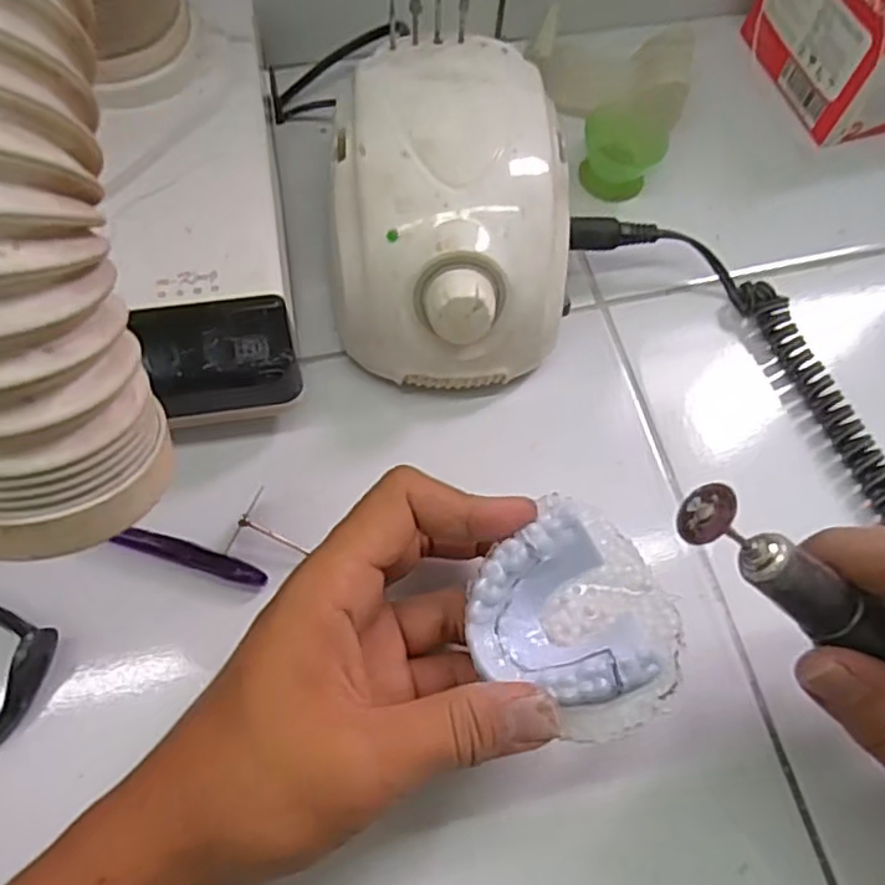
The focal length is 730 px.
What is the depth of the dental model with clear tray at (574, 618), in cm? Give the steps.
Opposite edges: (486, 555), (671, 695)
Real size: about 8.0 cm
Size in the image = sqrt((671 - 486)^2 + (695 - 555)^2) = 232 px
Depth = focal length * real size / size in the image = 730 * 8.0 / 232 = 25.2 cm
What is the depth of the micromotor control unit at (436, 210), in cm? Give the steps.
Opposite edges: (449, 39), (449, 388)
Real size: about 15.8 cm
Size in the image = 388 - 39 = 349 px
Depth = focal length * real size / size in the image = 730 * 15.8 / 349 = 33.0 cm
